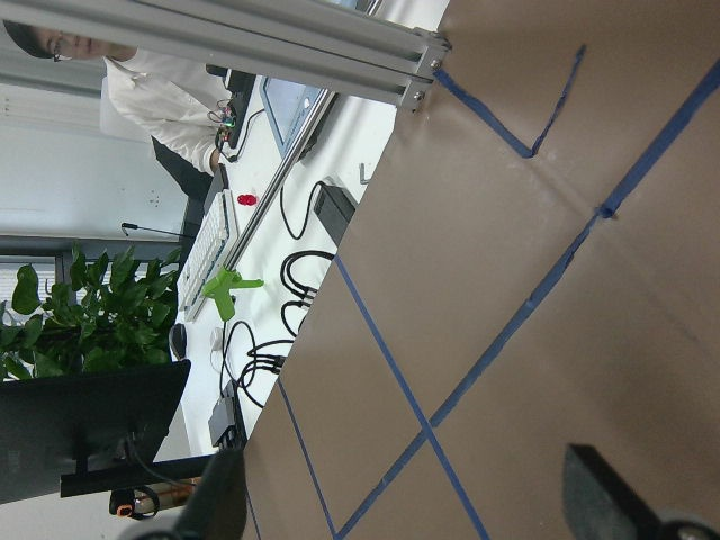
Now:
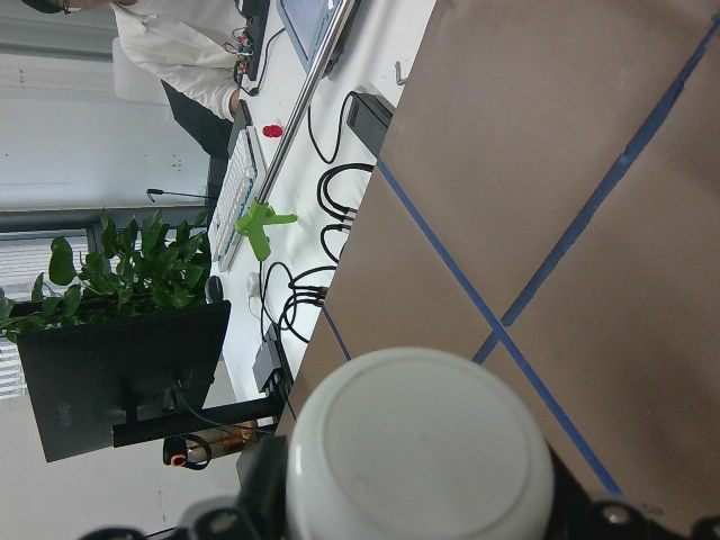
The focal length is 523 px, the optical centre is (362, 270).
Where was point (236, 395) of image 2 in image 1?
[191, 446]
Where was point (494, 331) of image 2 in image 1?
[423, 429]
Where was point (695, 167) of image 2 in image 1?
[579, 323]
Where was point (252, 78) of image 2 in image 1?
[232, 146]
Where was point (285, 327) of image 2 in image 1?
[242, 388]
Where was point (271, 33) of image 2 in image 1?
[253, 111]
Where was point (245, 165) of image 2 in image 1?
[219, 227]
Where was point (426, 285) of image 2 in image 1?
[370, 377]
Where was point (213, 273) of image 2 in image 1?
[178, 320]
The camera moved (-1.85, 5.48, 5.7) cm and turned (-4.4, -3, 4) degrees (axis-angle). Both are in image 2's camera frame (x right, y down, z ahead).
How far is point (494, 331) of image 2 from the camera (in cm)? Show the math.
Match in image 1: (423, 429)
Lens distortion: small
Corrected for the turn = (423, 429) rotated by (4.4, 3, -4) degrees = (459, 382)
Parallax in y = 382 - 331 = 51 px
Pixels from centre = 382 - 270 = 112 px
Depth = (focal length * move down - pixels from centre * move ahead) / parallax = (523 * 5.48 - 112 * 5.7) / 51 = (2866.04 - 638.4) / 51 = 2227.64 / 51 = 43.7 cm
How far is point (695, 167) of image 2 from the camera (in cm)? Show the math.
Match in image 1: (579, 323)
Lens distortion: small
Corrected for the turn = (579, 323) rotated by (4.4, 3, -4) degrees = (613, 267)
Parallax in y = 267 - 167 = 100 px
Pixels from centre = 267 - 270 = -3 px
Depth = (focal length * move down - pixels from centre * move ahead) / parallax = (523 * 5.48 - (-3) * 5.7) / 100 = (2866.04 - (-17.1)) / 100 = 2883.14 / 100 = 28.8 cm
